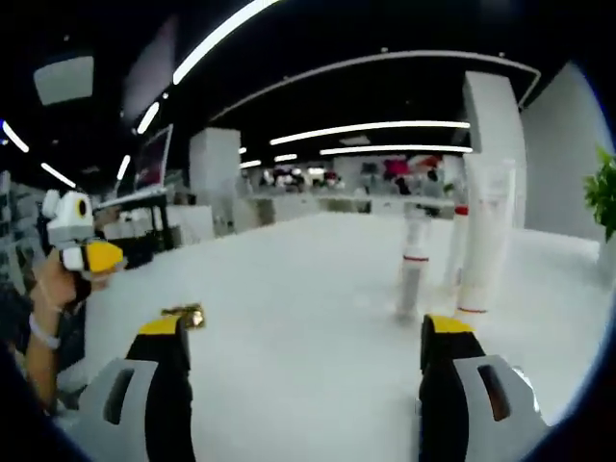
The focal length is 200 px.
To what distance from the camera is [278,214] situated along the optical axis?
10.229ft

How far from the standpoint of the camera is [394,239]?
1.836 feet

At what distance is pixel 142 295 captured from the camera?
0.256 metres

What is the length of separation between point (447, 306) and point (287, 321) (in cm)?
21.2

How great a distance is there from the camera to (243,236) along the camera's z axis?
66.1cm

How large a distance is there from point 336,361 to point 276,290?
0.539ft

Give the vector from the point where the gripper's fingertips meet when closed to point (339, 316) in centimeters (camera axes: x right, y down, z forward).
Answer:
(2.9, 4.9, 10.4)

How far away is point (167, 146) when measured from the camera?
557 millimetres

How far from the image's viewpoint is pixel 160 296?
260 millimetres

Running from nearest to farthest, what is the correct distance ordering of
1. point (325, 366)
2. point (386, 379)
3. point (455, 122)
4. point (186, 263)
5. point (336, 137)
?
point (386, 379), point (325, 366), point (186, 263), point (455, 122), point (336, 137)

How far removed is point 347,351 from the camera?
0.556ft

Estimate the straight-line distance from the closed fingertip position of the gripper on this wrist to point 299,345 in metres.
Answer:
0.085

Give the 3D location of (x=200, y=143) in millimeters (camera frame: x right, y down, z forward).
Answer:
(-2378, -1948, 3873)

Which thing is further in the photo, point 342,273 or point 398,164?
point 398,164

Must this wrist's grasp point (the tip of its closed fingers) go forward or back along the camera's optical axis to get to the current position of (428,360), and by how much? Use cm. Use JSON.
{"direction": "back", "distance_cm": 6.2}

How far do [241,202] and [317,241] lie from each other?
11.462 ft

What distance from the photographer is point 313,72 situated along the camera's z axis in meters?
2.296

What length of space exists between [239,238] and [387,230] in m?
0.498

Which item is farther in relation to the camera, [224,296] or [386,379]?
[224,296]

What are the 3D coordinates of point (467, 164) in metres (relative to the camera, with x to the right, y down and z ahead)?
(0.146, -0.060, 0.135)

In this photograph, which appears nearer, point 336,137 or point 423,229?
point 423,229

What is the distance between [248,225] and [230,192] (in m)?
1.013

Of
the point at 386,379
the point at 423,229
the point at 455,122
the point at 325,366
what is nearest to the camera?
the point at 386,379

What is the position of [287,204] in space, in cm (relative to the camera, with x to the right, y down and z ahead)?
(-28.3, -38.4, 301.9)

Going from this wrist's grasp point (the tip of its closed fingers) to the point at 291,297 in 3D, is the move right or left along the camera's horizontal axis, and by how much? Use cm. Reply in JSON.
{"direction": "left", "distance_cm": 3.3}

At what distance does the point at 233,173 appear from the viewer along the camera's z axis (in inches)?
168.24

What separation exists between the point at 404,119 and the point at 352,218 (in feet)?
13.687
